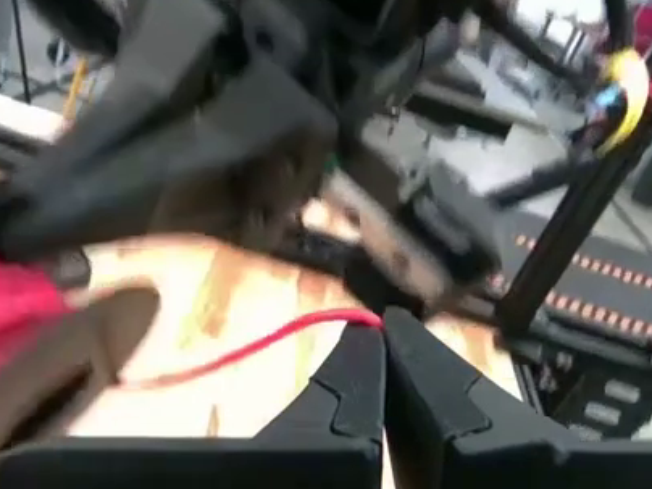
(1) Compute the norm of the vector from the point at 139,149 to the point at 309,263.
Options: 39.7 inches | 76.9 inches | 20.5 inches
Solution: 20.5 inches
(2) does the point at 309,263 sit closer to the lens than the point at 44,252 does
Options: No | Yes
Solution: No
(3) Tell me if the point at 315,34 is beyond 10 inches from the camera.
Options: Yes | No
Solution: No
(4) How far away from the viewer does the point at 609,229 sit?
Options: 290.3 inches | 31.1 inches | 65.5 inches | 137.9 inches
Solution: 137.9 inches
